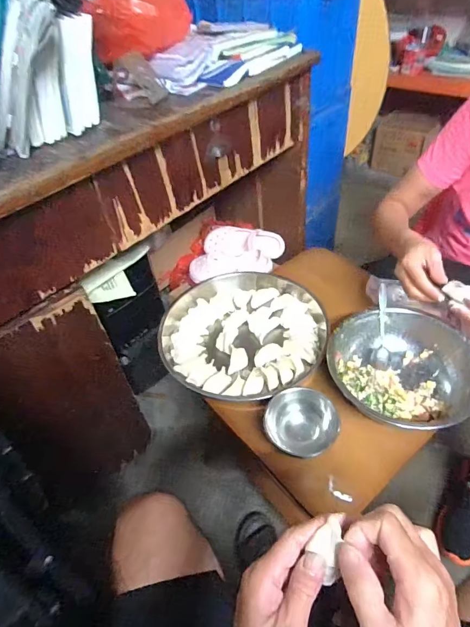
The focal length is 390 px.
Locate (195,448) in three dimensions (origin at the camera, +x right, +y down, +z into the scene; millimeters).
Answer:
(-115, 394, 1104)

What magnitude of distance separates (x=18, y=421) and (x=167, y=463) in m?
0.52

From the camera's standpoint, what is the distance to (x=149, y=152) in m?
0.72

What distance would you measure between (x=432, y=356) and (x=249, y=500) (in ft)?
1.96

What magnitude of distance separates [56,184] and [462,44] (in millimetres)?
2290

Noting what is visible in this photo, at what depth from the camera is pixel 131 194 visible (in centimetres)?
71.9

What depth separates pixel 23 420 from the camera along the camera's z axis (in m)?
0.71

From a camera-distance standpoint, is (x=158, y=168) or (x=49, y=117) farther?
(x=158, y=168)

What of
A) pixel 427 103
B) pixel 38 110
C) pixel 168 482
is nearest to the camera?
pixel 38 110

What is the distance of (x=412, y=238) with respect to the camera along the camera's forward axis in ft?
2.20

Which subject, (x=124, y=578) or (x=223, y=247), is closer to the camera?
(x=124, y=578)

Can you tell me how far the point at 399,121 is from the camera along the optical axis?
2112 millimetres

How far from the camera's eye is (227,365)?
2.334 feet

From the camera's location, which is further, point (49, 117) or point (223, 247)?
point (223, 247)

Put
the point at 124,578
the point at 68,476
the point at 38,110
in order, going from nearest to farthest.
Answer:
1. the point at 124,578
2. the point at 38,110
3. the point at 68,476

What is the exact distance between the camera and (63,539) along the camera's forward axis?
0.79 m

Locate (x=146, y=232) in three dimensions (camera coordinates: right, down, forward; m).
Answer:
(-0.173, -0.156, 0.769)

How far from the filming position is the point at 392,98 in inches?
81.49

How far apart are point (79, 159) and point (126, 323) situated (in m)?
0.47

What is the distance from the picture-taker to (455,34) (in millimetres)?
1999

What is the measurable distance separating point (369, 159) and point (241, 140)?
1702 millimetres

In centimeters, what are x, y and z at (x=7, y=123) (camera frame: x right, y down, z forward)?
(-32.8, -27.4, 58.5)

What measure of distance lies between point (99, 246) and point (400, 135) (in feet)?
6.68
